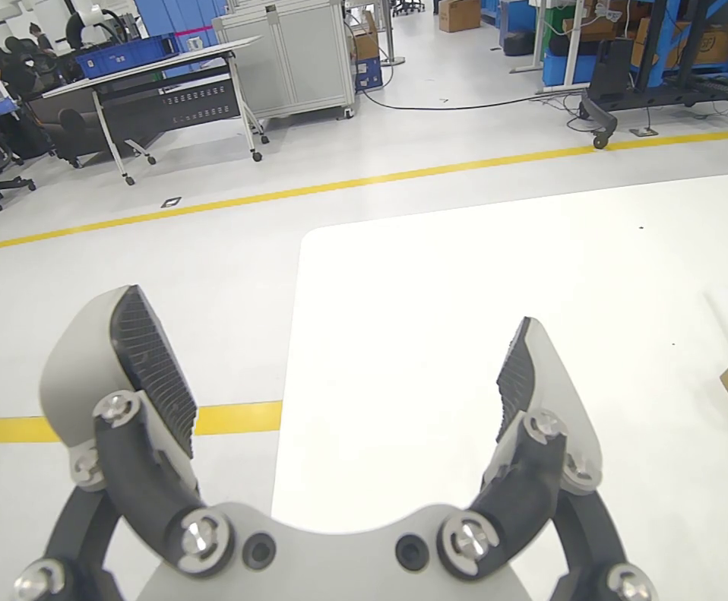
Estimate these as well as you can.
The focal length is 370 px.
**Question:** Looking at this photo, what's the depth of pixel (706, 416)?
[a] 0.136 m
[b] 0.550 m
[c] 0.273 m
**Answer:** [c]

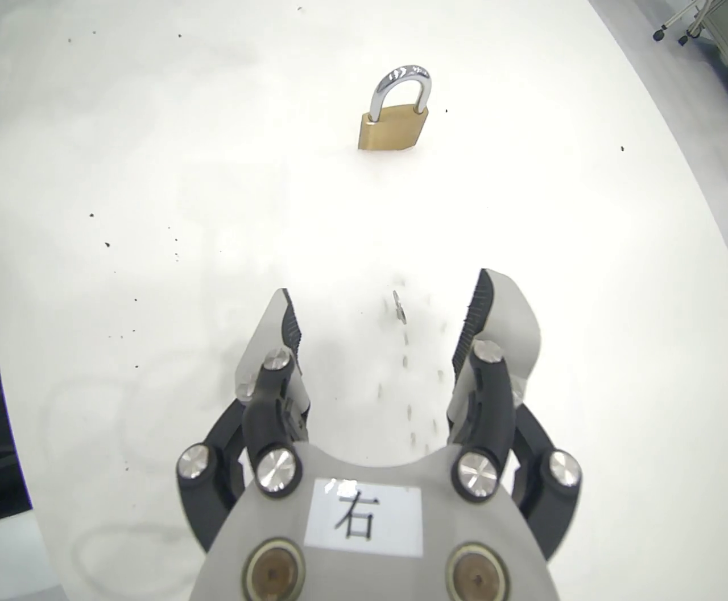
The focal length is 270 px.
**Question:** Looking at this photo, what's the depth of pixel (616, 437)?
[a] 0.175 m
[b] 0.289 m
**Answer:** [a]

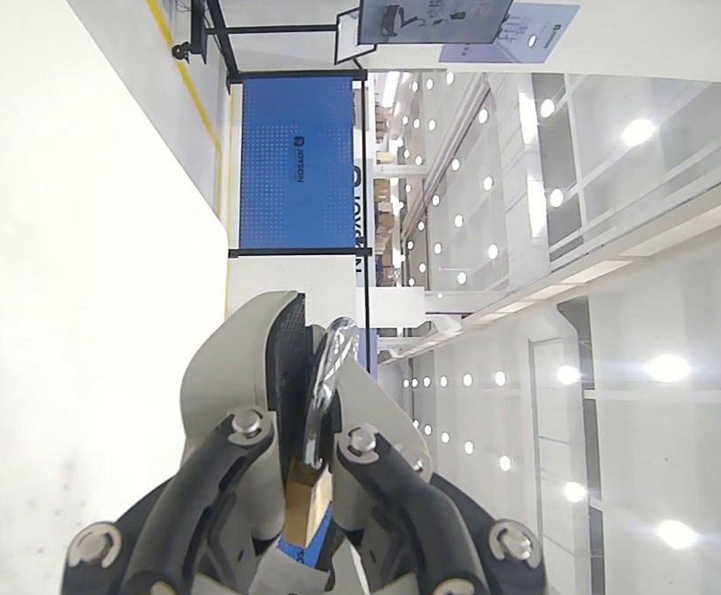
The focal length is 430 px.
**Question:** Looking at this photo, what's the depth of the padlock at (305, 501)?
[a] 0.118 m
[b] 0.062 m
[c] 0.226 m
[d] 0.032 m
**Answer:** [a]

